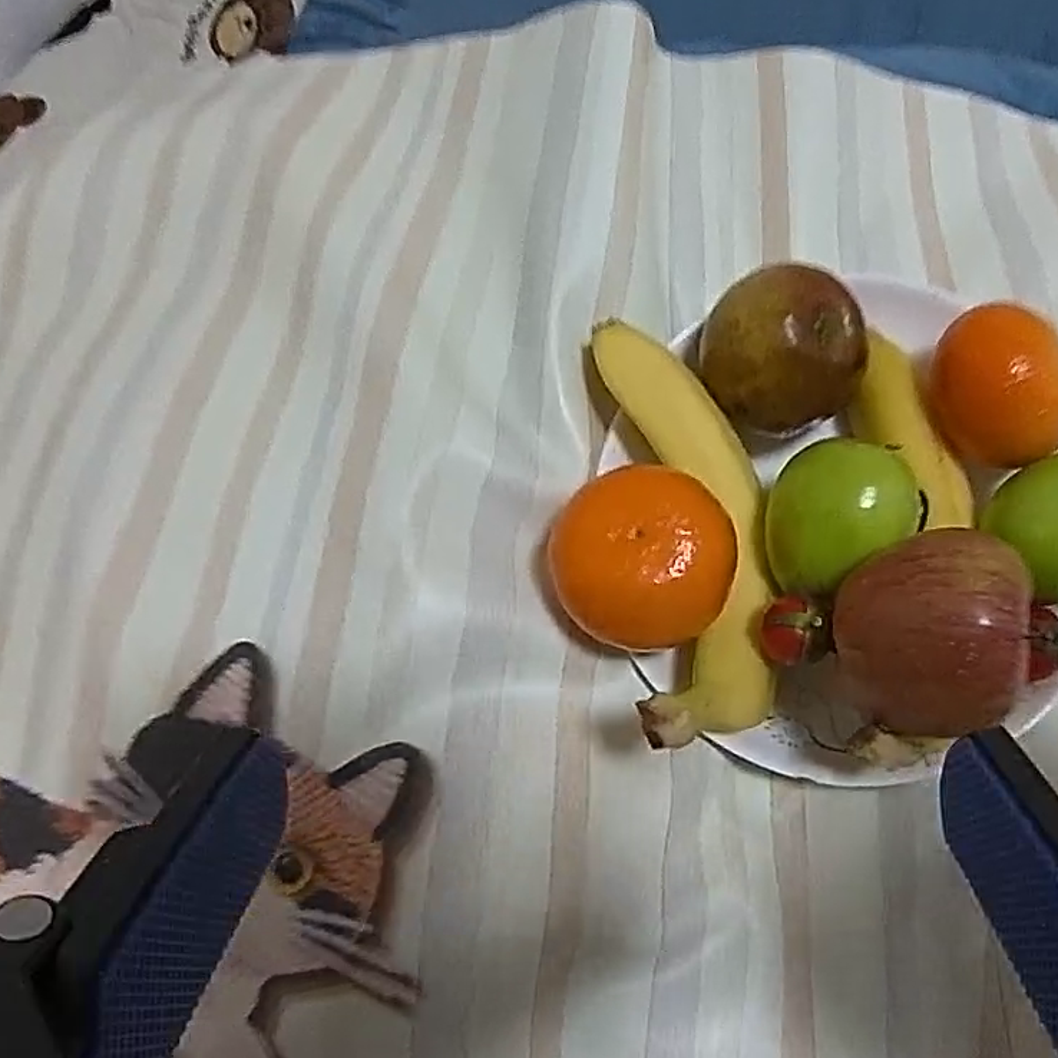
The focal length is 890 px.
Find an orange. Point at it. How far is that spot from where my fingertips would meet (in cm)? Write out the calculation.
Where the fingertips would meet: pixel (606, 714), depth ≈ 13.1 cm
Orange: pixel (640, 544), depth ≈ 27.9 cm
Forward = object depth − fingertip depth = 27.9 − 13.1 = 14.8 cm
Right of the fingertips ≈ 1.0 cm
Down from the fingertips ≈ -1.6 cm
Straight-line distance = √(forward² + right² + down²) = √(14.8² + 1.0² + (-1.6)²) = 14.9 cm
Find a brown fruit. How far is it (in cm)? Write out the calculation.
Pixel: (783, 344)
Edge pixels: (712, 394), (856, 302)
Span in pixels = √((856 − 712)² + (394 − 302)²) = 171 px
Physical span ≈ 6.4 cm
Distance = focal length × physical span / span in pixels = 890 × 6.4 / 171 = 33.3 cm
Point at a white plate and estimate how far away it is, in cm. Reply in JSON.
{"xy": [799, 744], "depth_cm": 29.4}
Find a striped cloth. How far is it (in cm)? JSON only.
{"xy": [248, 370], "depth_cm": 33.4}
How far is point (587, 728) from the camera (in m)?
0.293
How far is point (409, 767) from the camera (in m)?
0.280
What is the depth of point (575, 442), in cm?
33.1
